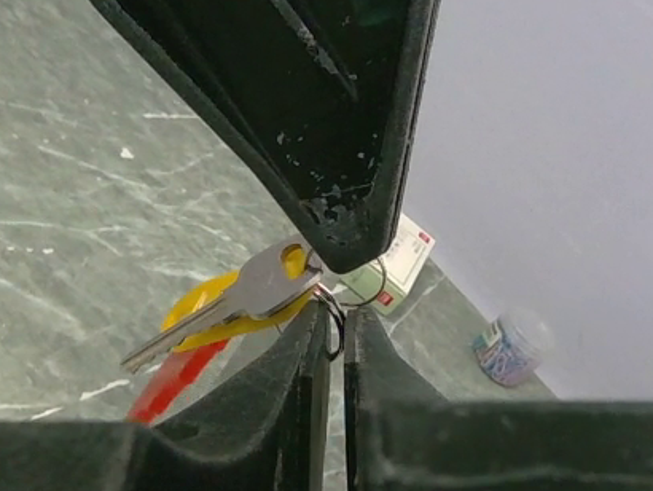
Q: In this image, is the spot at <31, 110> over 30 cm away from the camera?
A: yes
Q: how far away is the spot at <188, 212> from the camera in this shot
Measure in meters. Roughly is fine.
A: 0.51 m
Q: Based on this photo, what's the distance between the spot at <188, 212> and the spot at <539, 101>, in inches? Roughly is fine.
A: 14 in
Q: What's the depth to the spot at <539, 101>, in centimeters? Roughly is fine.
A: 61 cm
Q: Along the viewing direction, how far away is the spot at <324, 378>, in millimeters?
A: 97 mm
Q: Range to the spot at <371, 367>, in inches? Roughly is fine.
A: 4 in
